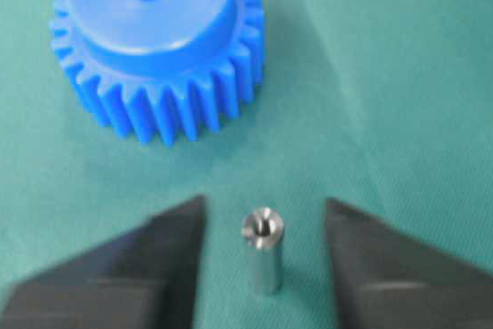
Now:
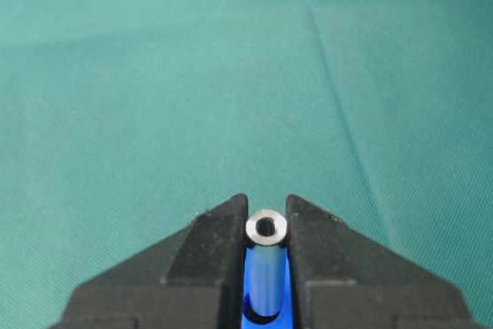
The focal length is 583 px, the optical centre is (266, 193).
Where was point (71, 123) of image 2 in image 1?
out of view
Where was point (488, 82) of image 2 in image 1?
out of view
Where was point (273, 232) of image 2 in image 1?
moved
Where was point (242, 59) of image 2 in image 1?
out of view
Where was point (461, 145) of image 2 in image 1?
out of view
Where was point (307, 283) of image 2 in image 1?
on the gripper
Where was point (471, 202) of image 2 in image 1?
out of view
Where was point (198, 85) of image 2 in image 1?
out of view
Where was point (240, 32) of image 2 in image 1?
out of view
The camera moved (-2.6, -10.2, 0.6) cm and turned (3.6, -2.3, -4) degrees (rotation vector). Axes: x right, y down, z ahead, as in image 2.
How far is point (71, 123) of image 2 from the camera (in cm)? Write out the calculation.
Match in image 1: out of view, so can't triangulate
Depth by eye ~ 29.9 cm
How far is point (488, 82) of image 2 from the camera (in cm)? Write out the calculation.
Match in image 1: out of view, so can't triangulate
Depth by eye ~ 31.0 cm
